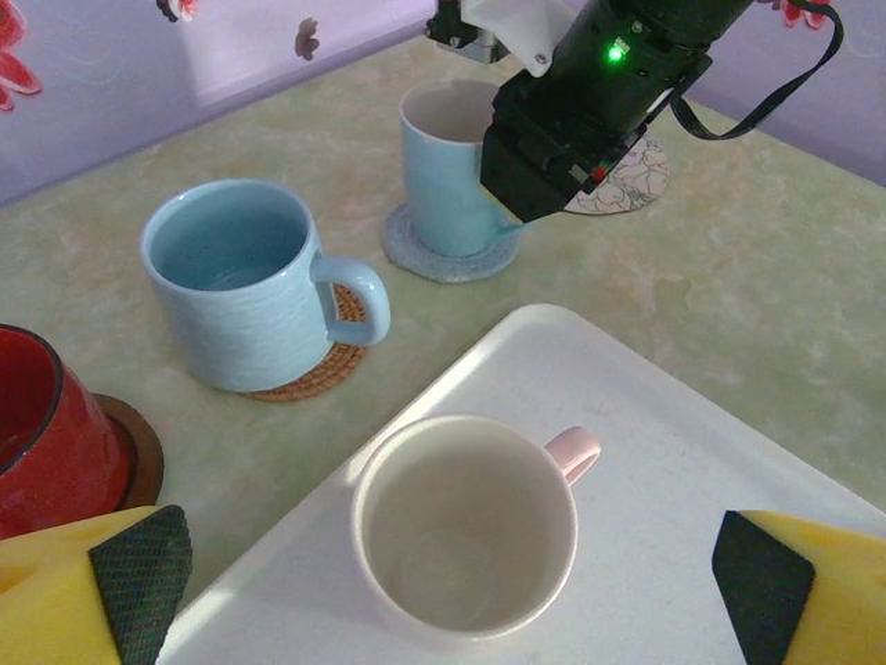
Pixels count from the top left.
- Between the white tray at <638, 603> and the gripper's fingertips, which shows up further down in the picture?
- the white tray at <638, 603>
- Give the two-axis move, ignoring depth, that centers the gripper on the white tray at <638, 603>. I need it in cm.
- 9.6cm right; 18.1cm down
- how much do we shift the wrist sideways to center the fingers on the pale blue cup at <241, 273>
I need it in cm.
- 14.0cm left
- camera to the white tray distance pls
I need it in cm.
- 27.4cm
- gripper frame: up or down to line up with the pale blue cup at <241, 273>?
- down
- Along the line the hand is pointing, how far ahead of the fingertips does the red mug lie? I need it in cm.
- 10.0cm
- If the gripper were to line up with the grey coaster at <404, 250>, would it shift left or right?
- left
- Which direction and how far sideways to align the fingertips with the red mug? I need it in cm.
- 16.3cm left
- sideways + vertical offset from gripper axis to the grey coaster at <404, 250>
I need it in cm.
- 3.7cm left; 7.6cm down
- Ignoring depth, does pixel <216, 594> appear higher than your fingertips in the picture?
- no
